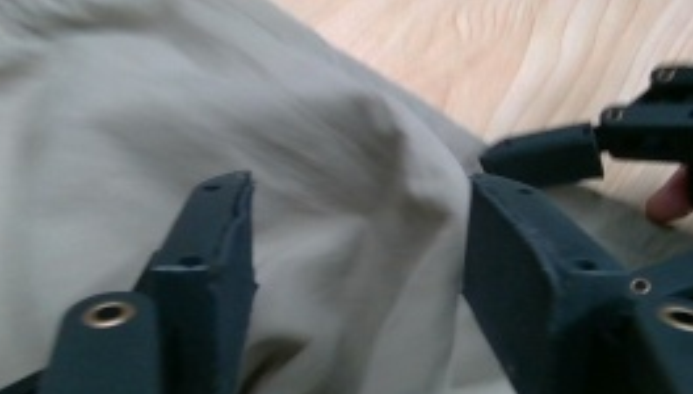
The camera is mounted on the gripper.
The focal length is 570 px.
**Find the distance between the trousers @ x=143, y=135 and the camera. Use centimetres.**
~20.5 centimetres.

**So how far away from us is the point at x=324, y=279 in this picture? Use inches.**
~7.4 inches.

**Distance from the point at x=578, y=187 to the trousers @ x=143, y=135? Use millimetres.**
~177 millimetres.

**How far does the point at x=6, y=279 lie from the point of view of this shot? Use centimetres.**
~16.9 centimetres.

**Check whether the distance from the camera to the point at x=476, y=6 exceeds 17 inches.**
No.

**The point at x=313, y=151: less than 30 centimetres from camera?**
Yes.

